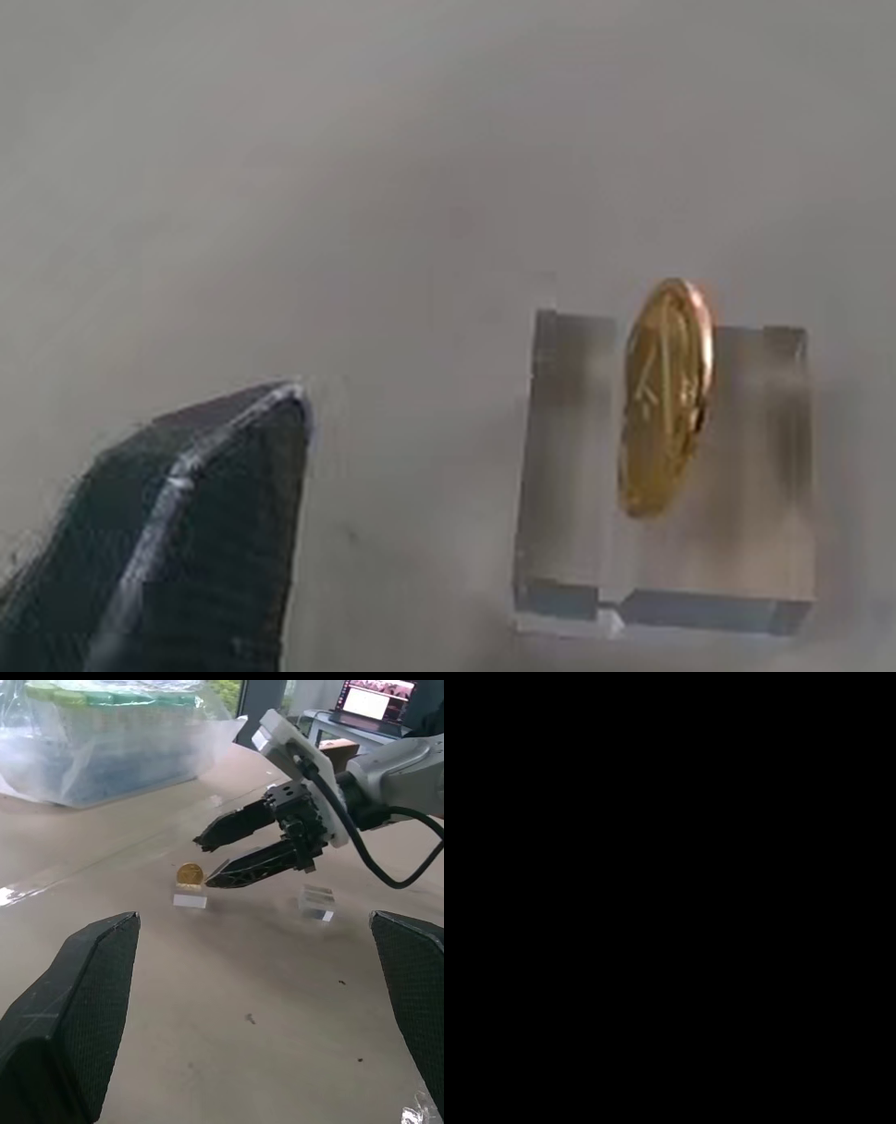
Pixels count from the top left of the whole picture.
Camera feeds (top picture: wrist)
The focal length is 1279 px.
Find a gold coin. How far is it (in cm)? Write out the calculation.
Pixel: (661, 395)
Edges: (661, 513), (673, 278)
Span in pixels = sqrt((673 - 661)**2 + (513 - 278)**2) = 235 px
Real span ~ 2.2 cm
Depth = focal length * real span / span in pixels = 1279 * 2.2 / 235 = 12.0 cm
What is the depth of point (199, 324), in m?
0.143
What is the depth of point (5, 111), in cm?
15.7
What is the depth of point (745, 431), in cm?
12.7
